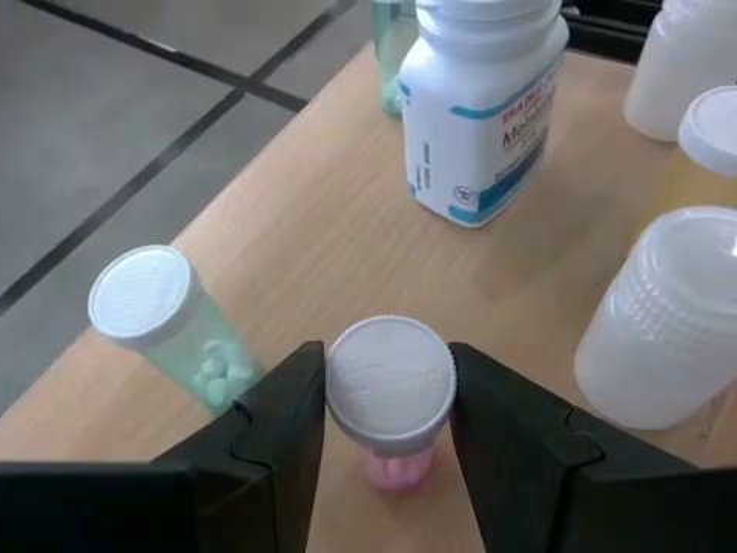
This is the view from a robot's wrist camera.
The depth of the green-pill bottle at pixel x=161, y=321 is 11.5 centimeters.
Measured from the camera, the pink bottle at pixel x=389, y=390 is 9.6 centimeters away.
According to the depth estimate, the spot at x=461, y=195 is 17.8 centimeters from the camera.
